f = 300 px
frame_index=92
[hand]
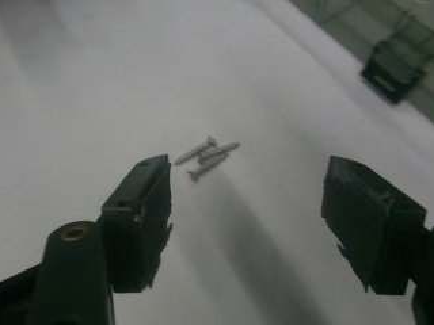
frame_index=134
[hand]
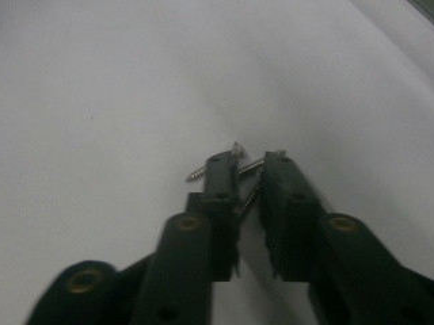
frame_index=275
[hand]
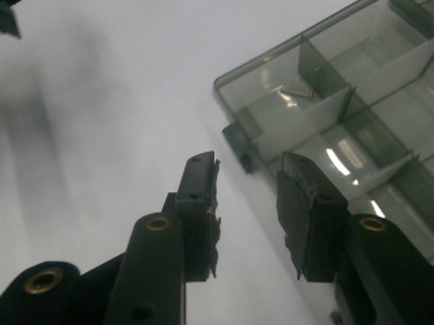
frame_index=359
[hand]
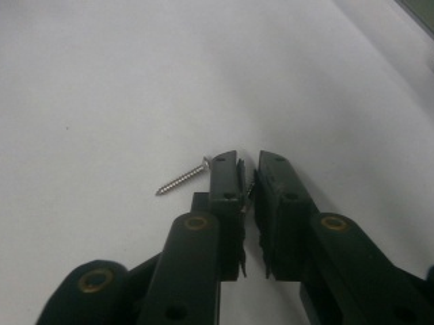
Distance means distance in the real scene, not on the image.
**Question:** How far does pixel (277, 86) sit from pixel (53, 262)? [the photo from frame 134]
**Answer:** 11.4 cm

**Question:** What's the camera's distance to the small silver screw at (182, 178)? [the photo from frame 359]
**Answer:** 11.5 cm

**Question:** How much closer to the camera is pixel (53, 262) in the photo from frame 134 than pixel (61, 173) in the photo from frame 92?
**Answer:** 5.4 cm

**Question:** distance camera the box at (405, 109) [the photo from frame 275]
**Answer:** 19.2 cm

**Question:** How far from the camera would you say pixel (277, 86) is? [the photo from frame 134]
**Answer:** 12.4 cm

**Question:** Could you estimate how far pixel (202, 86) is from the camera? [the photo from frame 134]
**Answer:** 12.7 cm

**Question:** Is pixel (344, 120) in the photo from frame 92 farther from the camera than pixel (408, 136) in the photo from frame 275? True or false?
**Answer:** false

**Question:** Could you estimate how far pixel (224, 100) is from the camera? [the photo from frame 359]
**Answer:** 12.0 cm

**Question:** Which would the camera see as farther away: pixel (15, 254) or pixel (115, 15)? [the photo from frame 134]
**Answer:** pixel (115, 15)

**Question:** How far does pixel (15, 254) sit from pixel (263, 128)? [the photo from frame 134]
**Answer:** 11.0 cm

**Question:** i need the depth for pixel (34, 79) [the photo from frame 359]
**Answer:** 13.3 cm

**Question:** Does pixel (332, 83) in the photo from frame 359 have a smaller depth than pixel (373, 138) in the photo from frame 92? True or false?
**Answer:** true

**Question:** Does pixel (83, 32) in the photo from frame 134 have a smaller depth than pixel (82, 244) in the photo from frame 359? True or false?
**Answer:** false

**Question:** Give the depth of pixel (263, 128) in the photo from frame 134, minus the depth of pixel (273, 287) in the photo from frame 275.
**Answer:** -5.1 cm

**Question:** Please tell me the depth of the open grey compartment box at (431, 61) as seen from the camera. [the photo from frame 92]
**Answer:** 12.9 cm

